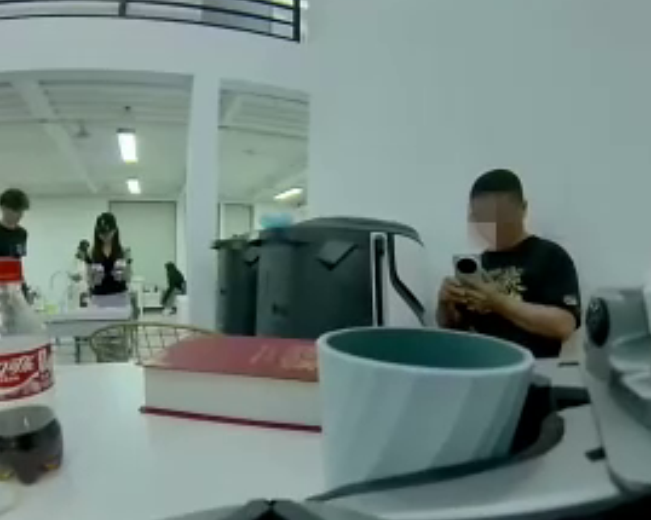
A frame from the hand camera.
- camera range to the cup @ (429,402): 4 in
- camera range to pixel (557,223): 50 in
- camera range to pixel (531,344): 41 in
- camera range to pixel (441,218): 69 in
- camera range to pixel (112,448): 9 in
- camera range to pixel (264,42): 115 in
